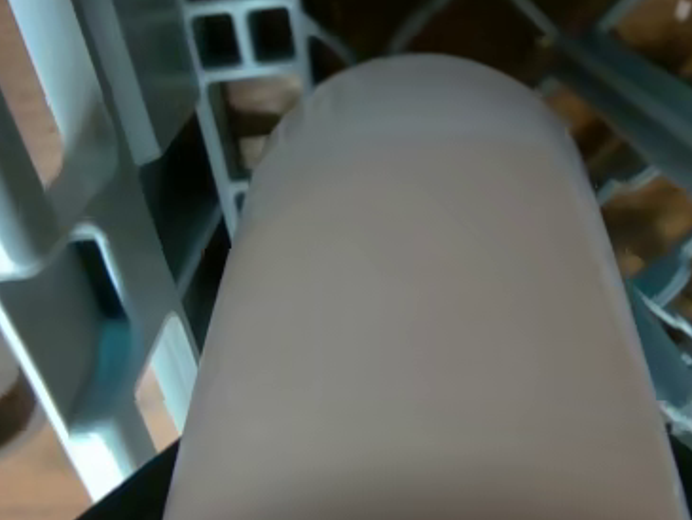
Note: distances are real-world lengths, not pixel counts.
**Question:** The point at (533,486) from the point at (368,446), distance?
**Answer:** 0.7 inches

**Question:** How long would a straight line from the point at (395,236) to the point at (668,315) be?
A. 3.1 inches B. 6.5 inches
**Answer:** B

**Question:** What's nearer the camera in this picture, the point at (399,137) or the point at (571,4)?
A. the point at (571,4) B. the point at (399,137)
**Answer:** B

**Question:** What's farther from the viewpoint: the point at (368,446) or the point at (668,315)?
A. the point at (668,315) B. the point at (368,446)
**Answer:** A

